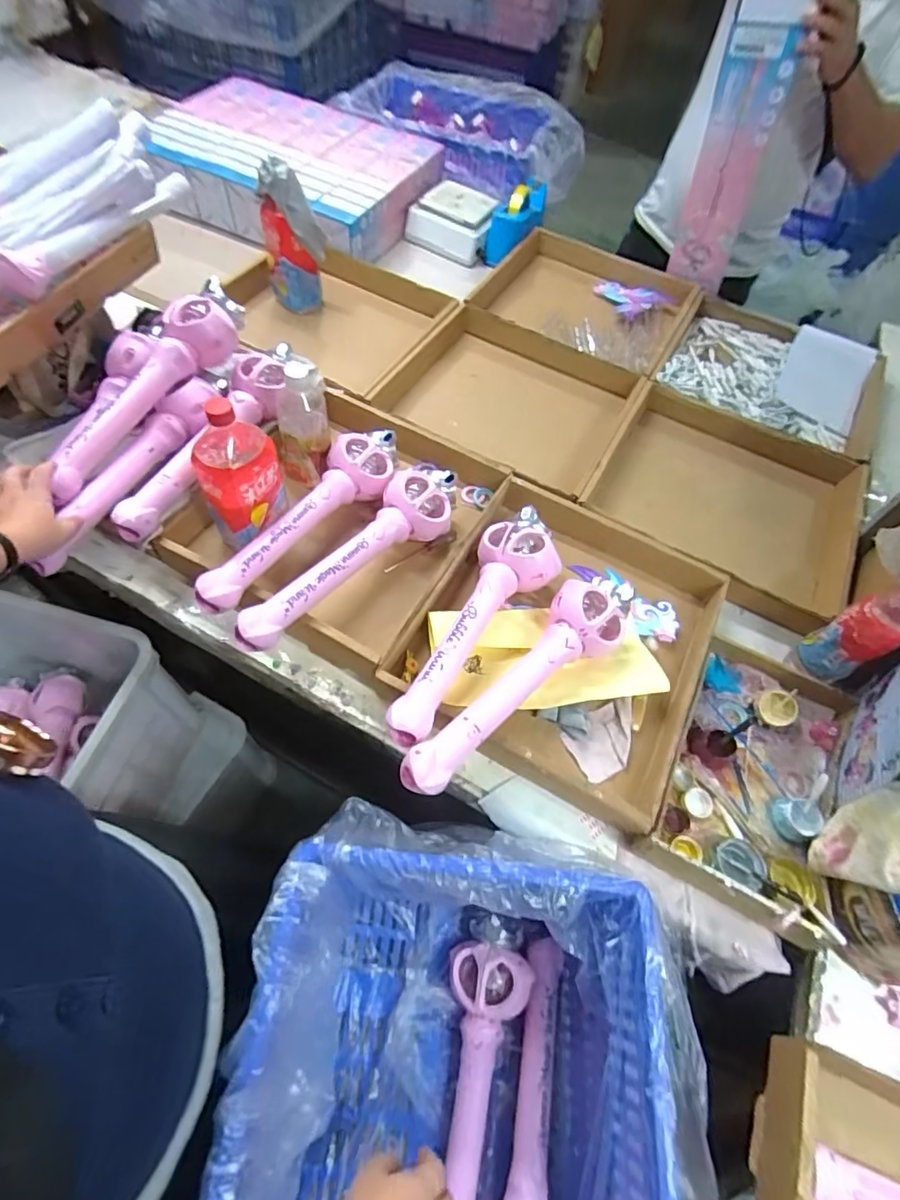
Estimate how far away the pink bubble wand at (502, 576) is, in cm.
67.2
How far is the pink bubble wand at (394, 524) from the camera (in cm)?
68.9
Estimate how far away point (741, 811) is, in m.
0.603
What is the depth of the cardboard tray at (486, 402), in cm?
95.3
